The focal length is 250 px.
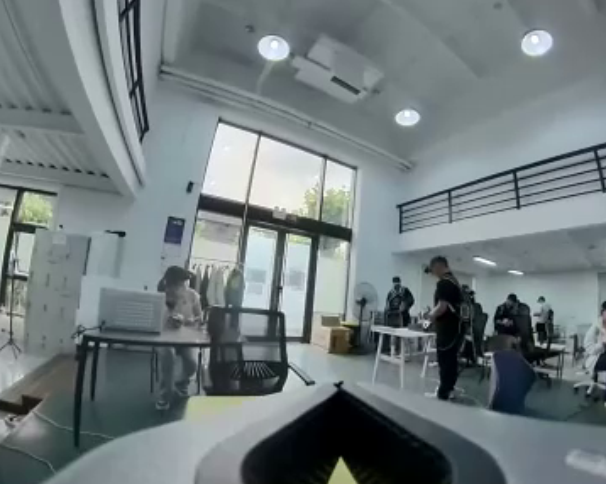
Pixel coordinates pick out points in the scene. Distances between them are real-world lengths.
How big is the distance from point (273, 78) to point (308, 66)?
1193 mm

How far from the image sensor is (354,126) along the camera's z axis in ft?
18.841

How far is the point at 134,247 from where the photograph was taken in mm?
3723

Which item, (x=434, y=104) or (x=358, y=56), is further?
(x=434, y=104)

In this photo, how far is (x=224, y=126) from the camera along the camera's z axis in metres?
4.883

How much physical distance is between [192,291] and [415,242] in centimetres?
479.4

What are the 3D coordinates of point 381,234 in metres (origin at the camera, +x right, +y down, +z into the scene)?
(1.879, -0.196, 5.915)

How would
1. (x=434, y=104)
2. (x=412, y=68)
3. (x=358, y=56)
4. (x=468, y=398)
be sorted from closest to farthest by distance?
(x=468, y=398), (x=358, y=56), (x=412, y=68), (x=434, y=104)

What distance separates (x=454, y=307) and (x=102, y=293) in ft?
9.768

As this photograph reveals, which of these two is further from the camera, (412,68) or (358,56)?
(412,68)

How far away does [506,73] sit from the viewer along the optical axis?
3.616m

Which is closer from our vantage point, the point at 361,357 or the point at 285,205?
the point at 361,357

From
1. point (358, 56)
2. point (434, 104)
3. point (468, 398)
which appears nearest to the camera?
point (468, 398)

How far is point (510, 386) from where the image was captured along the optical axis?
1101mm

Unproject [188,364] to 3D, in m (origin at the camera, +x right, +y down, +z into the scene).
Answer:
(-1.008, 1.044, 2.000)

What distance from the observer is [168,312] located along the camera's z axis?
6.457 ft

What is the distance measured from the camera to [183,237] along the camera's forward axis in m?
4.104

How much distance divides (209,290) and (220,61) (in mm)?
4441

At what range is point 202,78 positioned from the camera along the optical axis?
13.353 feet

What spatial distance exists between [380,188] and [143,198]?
5072 mm

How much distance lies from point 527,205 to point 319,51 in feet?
14.290

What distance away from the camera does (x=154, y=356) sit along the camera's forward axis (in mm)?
2159

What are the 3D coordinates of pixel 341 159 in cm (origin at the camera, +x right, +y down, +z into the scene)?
(87.6, -195.2, 585.9)
